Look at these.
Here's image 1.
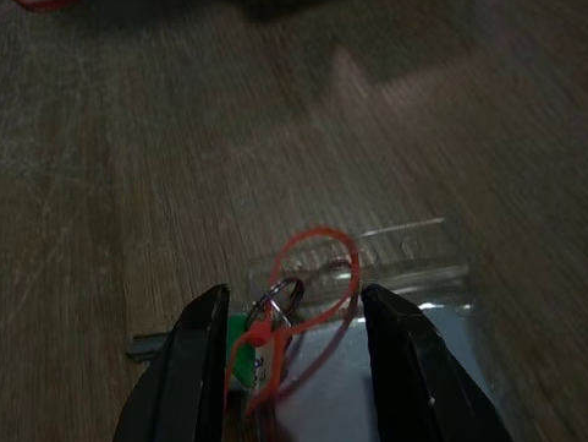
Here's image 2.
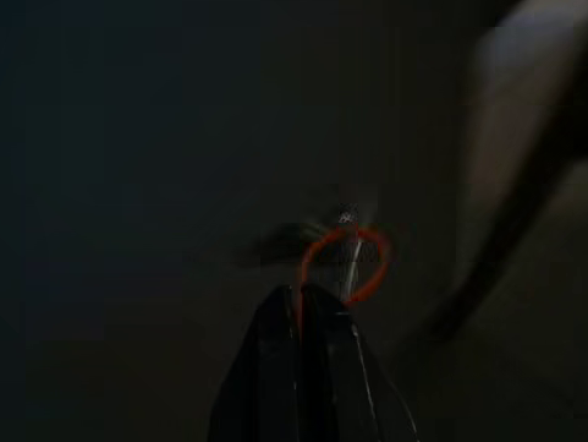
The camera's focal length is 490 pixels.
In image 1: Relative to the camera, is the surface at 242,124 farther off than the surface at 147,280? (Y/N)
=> Y.
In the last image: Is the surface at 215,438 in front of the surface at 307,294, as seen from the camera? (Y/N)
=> Y.
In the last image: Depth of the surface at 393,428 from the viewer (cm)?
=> 7.4 centimeters.
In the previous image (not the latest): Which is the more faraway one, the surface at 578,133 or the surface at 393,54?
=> The surface at 393,54.
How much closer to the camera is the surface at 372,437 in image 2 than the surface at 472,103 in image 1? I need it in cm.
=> 11.7 centimeters.
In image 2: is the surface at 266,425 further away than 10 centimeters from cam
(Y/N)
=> N.
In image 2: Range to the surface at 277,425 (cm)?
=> 7.1 centimeters.
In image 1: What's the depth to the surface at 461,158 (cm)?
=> 17.1 centimeters.
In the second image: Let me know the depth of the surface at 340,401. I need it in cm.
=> 7.4 centimeters.
